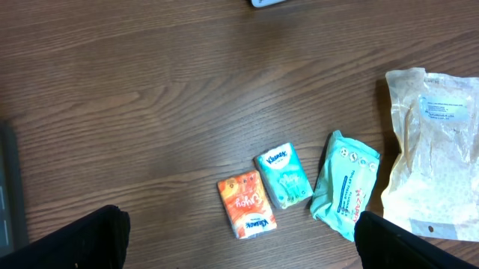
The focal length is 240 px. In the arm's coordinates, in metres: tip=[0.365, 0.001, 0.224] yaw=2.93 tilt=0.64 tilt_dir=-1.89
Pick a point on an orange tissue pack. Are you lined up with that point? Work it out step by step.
Orange tissue pack: at (242, 189)
Where the gripper would land, going straight down: (225, 192)
Gap right in the picture ~ 0.020 m
Gap up in the picture ~ 0.003 m
Picture right, in the arm's axes = (cos(yaw), sin(yaw)) = (cos(2.93), sin(2.93)) = (-0.978, 0.210)
Picture up, in the arm's axes = (-sin(yaw), cos(yaw)) = (-0.210, -0.978)
Move = gap right * picture right + gap up * picture up = 0.020 * (-0.978, 0.210) + 0.003 * (-0.210, -0.978) = (-0.020, 0.001) m
Target = tip + move = (0.365, 0.001) + (-0.020, 0.001) = (0.345, 0.002) m
Length of the move = sqrt((-0.020)**2 + 0.001**2) = 0.02002 m
Lined up (within 0.02 m)? 0.02002 >= 0.02, so no
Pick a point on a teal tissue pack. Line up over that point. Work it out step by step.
Teal tissue pack: at (278, 164)
Where the gripper would land, going straight down: (225, 192)
Gap right in the picture ~ 0.065 m
Gap up in the picture ~ 0.034 m
Picture right, in the arm's axes = (cos(yaw), sin(yaw)) = (cos(2.93), sin(2.93)) = (-0.978, 0.210)
Picture up, in the arm's axes = (-sin(yaw), cos(yaw)) = (-0.210, -0.978)
Move = gap right * picture right + gap up * picture up = 0.065 * (-0.978, 0.210) + 0.034 * (-0.210, -0.978) = (-0.071, -0.020) m
Target = tip + move = (0.365, 0.001) + (-0.071, -0.020) = (0.294, -0.019) m
Length of the move = sqrt((-0.071)**2 + (-0.020)**2) = 0.074 m
Lined up to begin with (within 0.02 m)? 0.074 >= 0.02, so no
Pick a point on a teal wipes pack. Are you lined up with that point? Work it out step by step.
Teal wipes pack: at (348, 175)
Where the gripper would land, going straight down: (225, 192)
Gap right in the picture ~ 0.159 m
Gap up in the picture ~ 0.022 m
Picture right, in the arm's axes = (cos(yaw), sin(yaw)) = (cos(2.93), sin(2.93)) = (-0.978, 0.210)
Picture up, in the arm's axes = (-sin(yaw), cos(yaw)) = (-0.210, -0.978)
Move = gap right * picture right + gap up * picture up = 0.159 * (-0.978, 0.210) + 0.022 * (-0.210, -0.978) = (-0.160, 0.012) m
Target = tip + move = (0.365, 0.001) + (-0.160, 0.012) = (0.205, 0.013) m
Length of the move = sqrt((-0.160)**2 + 0.012**2) = 0.160 m
Lined up (within 0.02 m)? 0.160 >= 0.02, so no
